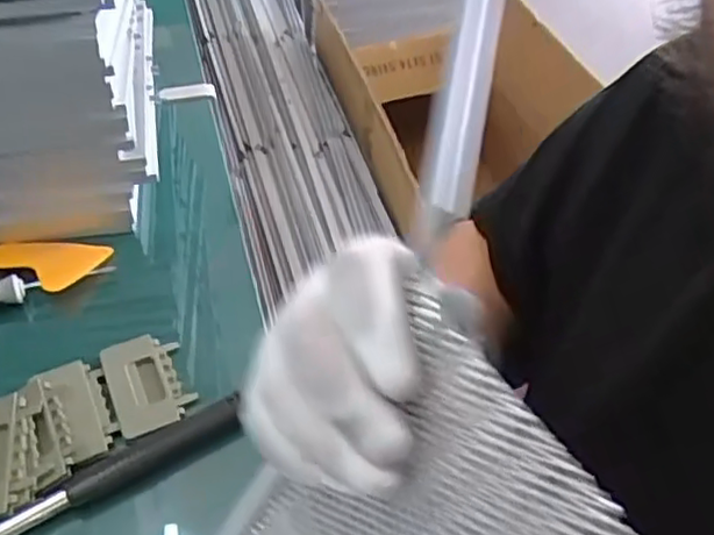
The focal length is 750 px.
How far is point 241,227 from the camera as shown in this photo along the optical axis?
96.2 cm

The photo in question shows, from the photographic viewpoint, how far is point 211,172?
90.5cm

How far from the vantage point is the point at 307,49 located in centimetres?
111.8

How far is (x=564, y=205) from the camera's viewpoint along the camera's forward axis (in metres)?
0.350

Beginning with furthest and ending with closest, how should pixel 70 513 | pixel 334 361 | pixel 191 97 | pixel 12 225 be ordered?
pixel 191 97, pixel 12 225, pixel 70 513, pixel 334 361

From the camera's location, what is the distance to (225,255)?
0.963 metres

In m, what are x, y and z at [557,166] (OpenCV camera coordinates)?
(0.095, -0.048, 0.358)

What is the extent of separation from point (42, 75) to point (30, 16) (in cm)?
5.1

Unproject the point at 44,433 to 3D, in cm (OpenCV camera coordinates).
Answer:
(-21.3, 11.3, 50.9)

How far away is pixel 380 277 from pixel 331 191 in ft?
2.580

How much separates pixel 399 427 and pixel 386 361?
0.068 ft

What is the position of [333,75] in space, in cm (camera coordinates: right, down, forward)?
(-3.6, -28.9, 112.3)

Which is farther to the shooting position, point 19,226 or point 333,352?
point 19,226

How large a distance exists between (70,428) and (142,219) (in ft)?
0.710

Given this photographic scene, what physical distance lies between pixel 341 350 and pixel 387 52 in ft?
3.261

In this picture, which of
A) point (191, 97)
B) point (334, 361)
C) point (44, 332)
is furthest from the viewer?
point (191, 97)

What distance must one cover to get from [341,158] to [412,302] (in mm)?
783

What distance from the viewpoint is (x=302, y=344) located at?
23.6 centimetres

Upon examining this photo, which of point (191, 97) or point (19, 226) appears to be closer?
point (19, 226)

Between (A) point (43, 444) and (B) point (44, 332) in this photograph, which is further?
(B) point (44, 332)

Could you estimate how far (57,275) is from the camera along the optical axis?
651 millimetres

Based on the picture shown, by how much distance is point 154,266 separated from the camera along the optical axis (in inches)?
27.76

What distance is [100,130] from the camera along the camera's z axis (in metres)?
0.589
